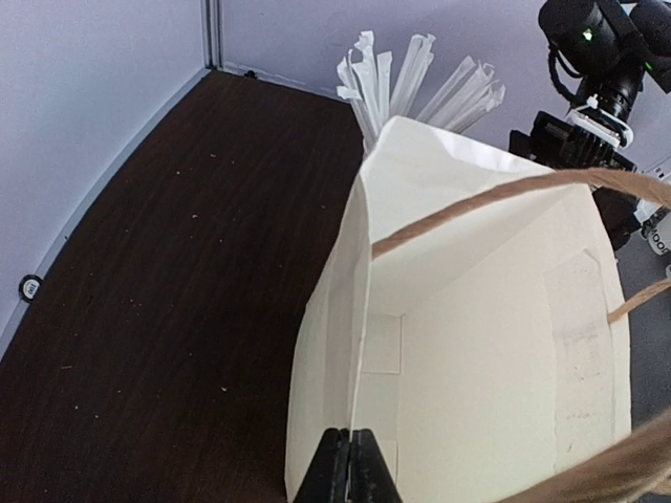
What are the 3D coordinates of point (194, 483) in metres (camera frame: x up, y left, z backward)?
(-0.223, 0.152, -0.285)

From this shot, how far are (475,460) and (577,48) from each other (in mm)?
318

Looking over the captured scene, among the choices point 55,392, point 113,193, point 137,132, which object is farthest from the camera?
point 137,132

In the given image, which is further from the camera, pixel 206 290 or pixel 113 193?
pixel 113 193

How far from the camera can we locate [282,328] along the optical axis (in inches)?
15.12

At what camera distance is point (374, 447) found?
7.9 cm

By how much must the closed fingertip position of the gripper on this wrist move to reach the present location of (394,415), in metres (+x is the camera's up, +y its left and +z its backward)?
(-0.096, -0.047, -0.226)

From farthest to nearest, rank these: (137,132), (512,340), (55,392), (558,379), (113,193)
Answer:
(137,132), (113,193), (55,392), (512,340), (558,379)

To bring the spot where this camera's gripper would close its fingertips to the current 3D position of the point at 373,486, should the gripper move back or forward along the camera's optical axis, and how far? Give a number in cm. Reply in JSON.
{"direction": "back", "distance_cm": 3.1}

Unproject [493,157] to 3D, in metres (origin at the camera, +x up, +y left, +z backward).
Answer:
(0.058, -0.082, -0.178)

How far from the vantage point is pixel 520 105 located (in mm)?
554

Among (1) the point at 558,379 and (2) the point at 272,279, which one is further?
(2) the point at 272,279

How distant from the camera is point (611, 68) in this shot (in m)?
0.21

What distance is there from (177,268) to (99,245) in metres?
0.12

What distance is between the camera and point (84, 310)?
343 mm

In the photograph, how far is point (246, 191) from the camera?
0.47 metres

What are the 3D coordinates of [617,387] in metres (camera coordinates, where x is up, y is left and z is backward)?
(-0.068, -0.149, -0.145)

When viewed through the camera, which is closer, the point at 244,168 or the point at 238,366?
the point at 238,366

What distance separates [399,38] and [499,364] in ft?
1.79

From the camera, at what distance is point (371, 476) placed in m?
0.07

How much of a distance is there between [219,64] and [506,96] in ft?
1.88

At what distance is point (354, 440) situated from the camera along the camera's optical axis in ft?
0.27

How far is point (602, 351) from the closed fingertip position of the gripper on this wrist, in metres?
0.16

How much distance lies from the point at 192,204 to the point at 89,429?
31.0 cm

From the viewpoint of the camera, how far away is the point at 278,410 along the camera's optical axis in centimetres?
34.0

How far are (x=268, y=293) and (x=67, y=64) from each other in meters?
0.40

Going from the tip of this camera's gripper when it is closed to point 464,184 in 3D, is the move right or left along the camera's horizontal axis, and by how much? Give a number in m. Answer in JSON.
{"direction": "right", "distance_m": 0.069}
